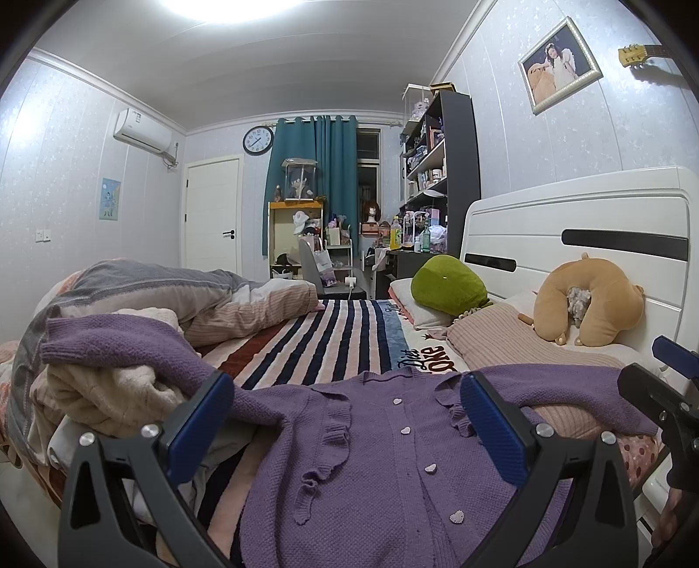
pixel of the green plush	450,284
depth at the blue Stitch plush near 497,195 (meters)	Blue Stitch plush not found.
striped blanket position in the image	323,337
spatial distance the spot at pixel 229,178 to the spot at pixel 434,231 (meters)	2.755
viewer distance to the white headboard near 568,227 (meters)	0.687
